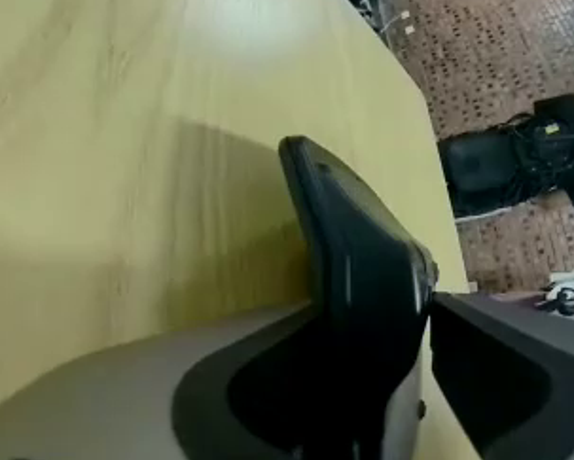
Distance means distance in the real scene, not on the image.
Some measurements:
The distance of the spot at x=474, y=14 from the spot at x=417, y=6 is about 2.2 feet.
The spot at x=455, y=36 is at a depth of 6.4 feet.
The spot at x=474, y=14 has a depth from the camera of 5.9 feet.
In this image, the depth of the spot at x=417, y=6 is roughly 7.2 feet.
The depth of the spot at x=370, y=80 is 0.8 feet.
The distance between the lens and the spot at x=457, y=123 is 6.6 feet.
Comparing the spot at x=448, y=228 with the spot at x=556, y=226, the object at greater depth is the spot at x=556, y=226.
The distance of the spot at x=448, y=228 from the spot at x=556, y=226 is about 7.0 feet.
